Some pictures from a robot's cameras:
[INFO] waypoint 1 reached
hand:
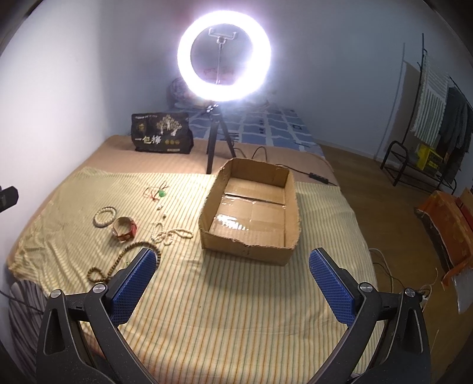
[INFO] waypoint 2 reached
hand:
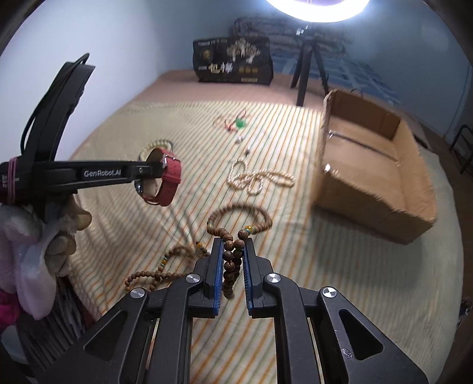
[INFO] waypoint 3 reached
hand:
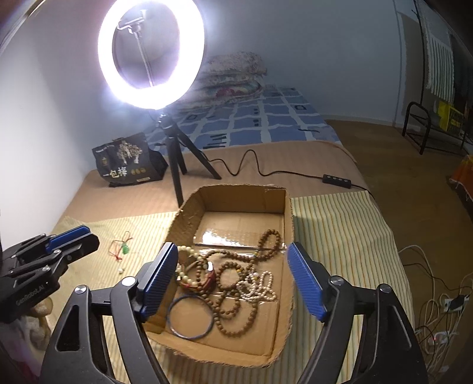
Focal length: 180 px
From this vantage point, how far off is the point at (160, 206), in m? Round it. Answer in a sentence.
The z-distance from the camera to the point at (160, 206) is 0.41 m.

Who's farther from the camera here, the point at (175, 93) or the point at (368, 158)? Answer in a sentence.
Of the pair the point at (175, 93) and the point at (368, 158), the one farther out is the point at (368, 158).

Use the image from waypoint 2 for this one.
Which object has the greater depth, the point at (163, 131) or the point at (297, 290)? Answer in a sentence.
For the point at (163, 131) versus the point at (297, 290), the deeper object is the point at (163, 131).

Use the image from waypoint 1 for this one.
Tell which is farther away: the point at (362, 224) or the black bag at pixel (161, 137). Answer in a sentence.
Comparing the black bag at pixel (161, 137) and the point at (362, 224), the more distant object is the point at (362, 224).

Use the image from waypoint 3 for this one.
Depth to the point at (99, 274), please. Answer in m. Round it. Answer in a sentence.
Relative to the camera, the point at (99, 274) sits at a depth of 0.28 m.

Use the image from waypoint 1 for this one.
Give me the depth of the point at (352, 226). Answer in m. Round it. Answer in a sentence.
The z-distance from the camera to the point at (352, 226) is 0.40 m.

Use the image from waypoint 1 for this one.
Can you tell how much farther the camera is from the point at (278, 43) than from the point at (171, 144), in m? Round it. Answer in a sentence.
With the point at (171, 144) set to zero depth, the point at (278, 43) sits at 0.55 m.

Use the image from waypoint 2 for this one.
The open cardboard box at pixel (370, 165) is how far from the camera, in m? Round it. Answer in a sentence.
From the look of it, the open cardboard box at pixel (370, 165) is 0.23 m from the camera.

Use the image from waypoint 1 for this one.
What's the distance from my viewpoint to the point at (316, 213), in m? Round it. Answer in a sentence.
The point at (316, 213) appears at a camera distance of 0.42 m.

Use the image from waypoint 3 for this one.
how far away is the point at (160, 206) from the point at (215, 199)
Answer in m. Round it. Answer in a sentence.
The point at (215, 199) and the point at (160, 206) are 0.16 m apart.

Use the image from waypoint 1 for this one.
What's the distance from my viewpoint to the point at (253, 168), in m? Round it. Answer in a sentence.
The point at (253, 168) has a depth from the camera of 0.49 m.

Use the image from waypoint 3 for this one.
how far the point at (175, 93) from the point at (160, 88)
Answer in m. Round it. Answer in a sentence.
The estimated distance from the point at (160, 88) to the point at (175, 93) is 0.03 m.

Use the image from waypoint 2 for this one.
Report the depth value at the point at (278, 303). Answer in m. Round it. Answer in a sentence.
In camera coordinates, the point at (278, 303) has a depth of 0.06 m.

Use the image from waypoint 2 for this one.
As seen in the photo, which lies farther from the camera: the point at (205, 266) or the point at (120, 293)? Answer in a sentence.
As for the point at (205, 266) and the point at (120, 293), the farther away is the point at (120, 293).

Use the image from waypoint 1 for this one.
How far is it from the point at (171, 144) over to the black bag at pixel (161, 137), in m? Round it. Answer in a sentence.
Going straight from the point at (171, 144) to the black bag at pixel (161, 137) covers 0.05 m.

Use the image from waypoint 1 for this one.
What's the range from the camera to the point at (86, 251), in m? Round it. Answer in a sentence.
The camera sees the point at (86, 251) at a depth of 0.29 m.

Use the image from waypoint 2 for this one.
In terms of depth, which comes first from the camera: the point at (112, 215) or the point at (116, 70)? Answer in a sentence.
Between the point at (112, 215) and the point at (116, 70), the lens is nearest to the point at (112, 215).

